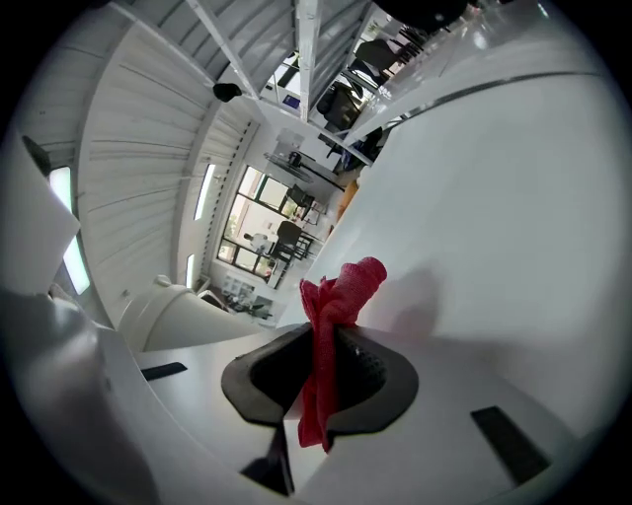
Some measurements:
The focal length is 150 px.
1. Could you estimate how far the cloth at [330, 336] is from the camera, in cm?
The cloth at [330, 336] sits about 9.3 cm away.
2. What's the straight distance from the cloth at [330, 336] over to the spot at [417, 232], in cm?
12.7 cm
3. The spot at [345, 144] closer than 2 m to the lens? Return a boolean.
true
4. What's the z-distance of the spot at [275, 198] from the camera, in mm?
The spot at [275, 198] sits about 4061 mm away.
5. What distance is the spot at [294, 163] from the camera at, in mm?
1777 mm or so.
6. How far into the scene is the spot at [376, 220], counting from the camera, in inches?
The spot at [376, 220] sits about 8.3 in away.
